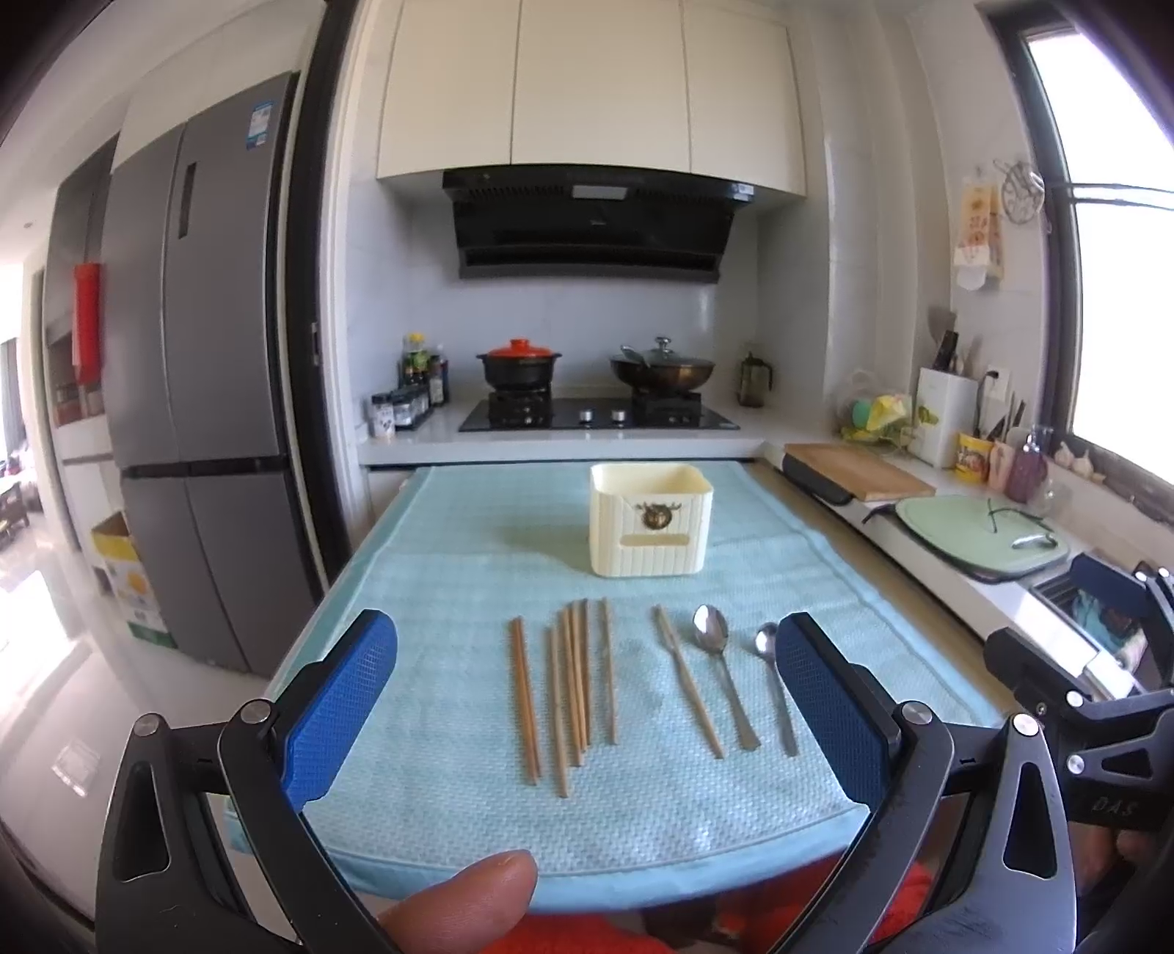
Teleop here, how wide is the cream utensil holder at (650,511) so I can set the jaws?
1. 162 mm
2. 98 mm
1. 162 mm
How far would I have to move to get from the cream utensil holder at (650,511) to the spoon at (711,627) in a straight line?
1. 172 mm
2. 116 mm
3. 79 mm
1. 172 mm
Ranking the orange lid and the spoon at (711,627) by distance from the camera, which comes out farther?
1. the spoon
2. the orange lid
2. the orange lid
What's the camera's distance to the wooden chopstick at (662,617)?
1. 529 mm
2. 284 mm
1. 529 mm
